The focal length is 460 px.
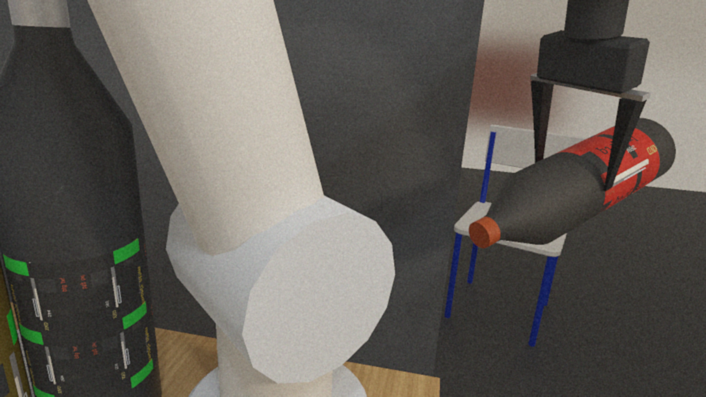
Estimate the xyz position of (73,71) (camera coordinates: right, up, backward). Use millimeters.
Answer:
(-171, 78, -282)

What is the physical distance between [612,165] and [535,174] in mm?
81

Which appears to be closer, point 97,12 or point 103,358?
point 97,12

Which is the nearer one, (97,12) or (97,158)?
(97,12)

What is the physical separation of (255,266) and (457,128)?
468 millimetres

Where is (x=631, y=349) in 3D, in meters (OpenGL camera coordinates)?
(1.211, -0.656, -2.005)

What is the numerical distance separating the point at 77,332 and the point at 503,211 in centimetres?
39.7

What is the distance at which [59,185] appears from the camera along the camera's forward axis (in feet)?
0.907

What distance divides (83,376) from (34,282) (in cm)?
7.7

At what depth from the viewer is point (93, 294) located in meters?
0.307

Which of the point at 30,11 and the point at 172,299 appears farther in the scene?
the point at 172,299

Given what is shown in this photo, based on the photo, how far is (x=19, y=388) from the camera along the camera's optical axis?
0.318 metres

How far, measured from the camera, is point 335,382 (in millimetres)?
373

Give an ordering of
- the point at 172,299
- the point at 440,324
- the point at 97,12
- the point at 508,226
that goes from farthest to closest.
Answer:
the point at 440,324
the point at 172,299
the point at 508,226
the point at 97,12

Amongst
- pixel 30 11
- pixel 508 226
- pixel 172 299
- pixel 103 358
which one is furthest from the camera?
pixel 172 299

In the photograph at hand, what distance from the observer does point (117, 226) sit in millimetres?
308

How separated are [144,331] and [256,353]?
153 millimetres

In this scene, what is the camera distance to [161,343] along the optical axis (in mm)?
461

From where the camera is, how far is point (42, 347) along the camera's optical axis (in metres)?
0.312

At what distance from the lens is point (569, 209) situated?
491 mm

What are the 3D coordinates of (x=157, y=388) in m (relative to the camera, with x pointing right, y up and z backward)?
(-0.162, -0.158, -0.382)

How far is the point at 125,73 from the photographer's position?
0.216 metres

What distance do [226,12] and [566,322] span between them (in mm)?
2337
